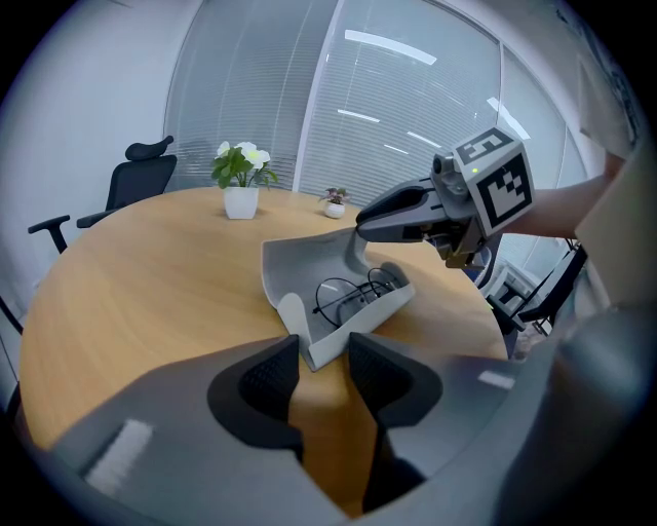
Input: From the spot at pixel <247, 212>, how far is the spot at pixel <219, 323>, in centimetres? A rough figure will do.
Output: about 25cm
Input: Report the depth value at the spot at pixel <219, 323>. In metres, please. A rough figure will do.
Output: about 0.11m
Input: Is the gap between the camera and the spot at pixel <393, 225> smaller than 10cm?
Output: no
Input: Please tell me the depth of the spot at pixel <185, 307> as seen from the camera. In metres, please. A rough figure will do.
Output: about 0.11m
